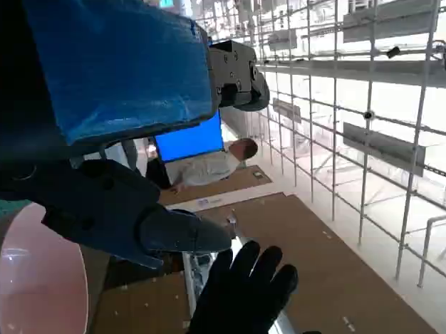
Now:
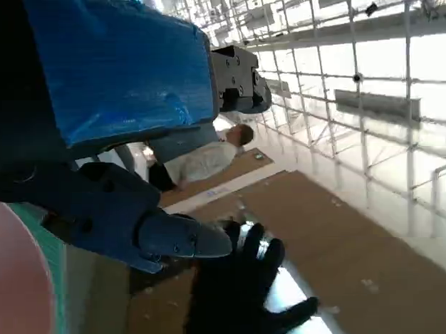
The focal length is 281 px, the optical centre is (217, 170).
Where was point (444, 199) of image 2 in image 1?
[436, 250]
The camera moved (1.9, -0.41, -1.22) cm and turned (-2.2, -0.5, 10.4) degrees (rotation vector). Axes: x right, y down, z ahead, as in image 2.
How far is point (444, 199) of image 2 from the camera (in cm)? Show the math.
Match in image 1: (436, 250)
Lens distortion: small
With the camera's turn undone = (436, 250) rotated by (2.2, 0.5, -10.4) degrees = (448, 198)
Disparity in x = 448 - 444 = 4 px, too small to triangulate
Depth by eye ~ 245.0 cm
